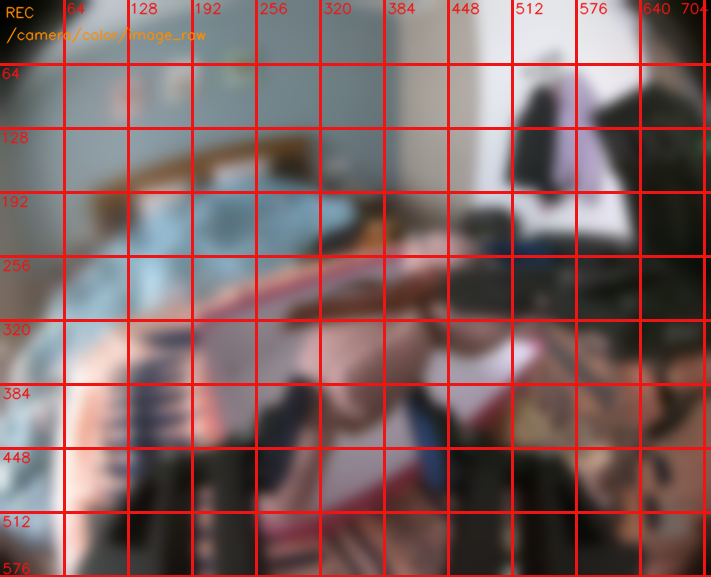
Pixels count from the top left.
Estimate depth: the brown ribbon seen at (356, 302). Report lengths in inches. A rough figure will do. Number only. 4
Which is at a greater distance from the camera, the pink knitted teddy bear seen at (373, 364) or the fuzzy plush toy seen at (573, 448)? fuzzy plush toy
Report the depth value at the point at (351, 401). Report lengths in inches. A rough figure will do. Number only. 4
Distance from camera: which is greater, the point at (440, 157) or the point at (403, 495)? point at (440, 157)
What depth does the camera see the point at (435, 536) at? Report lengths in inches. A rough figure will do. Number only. 7
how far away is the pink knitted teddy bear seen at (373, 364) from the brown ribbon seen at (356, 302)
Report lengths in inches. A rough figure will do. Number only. 1
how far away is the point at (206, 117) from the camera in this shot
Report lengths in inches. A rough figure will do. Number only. 55
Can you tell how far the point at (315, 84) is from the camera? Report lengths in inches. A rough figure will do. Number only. 62
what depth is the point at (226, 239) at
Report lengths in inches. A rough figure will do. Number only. 42
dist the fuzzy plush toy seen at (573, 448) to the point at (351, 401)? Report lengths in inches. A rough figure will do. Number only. 13
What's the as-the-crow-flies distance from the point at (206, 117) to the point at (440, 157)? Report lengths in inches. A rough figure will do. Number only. 72
